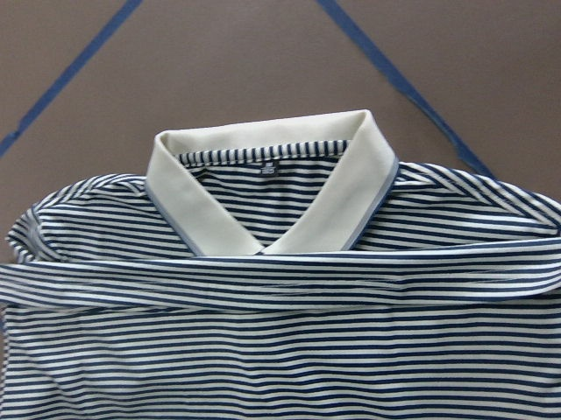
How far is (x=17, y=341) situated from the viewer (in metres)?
0.351

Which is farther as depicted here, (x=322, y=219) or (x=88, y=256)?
(x=88, y=256)

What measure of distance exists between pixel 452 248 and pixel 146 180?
232mm

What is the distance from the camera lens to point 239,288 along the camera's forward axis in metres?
0.303

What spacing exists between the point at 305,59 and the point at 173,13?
11.4cm

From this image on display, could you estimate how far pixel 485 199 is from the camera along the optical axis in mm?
275

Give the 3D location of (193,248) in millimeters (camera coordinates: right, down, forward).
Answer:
(-69, 31, 314)

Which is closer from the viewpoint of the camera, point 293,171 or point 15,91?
point 293,171

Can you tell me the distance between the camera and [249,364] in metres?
0.306

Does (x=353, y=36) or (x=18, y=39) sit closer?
(x=353, y=36)

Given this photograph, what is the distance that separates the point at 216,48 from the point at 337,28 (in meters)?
0.093

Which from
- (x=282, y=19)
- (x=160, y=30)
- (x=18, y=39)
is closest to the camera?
(x=282, y=19)

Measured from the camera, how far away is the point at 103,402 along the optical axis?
13.07 inches

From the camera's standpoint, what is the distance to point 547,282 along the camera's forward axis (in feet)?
0.861

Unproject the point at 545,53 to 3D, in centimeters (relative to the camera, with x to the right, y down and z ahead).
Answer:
(17.3, -10.2, 26.4)

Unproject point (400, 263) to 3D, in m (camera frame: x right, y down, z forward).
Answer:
(0.082, 0.038, 0.281)

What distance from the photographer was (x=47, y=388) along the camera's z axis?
34.2 cm

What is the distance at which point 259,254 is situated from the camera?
303 millimetres

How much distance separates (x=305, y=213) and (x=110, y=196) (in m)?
0.160

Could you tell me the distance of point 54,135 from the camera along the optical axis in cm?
34.7

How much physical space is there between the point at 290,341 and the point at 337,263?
70 mm

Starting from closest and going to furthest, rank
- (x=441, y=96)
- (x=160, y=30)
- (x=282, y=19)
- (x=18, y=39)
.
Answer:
(x=441, y=96) → (x=282, y=19) → (x=160, y=30) → (x=18, y=39)

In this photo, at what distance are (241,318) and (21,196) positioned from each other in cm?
22.6
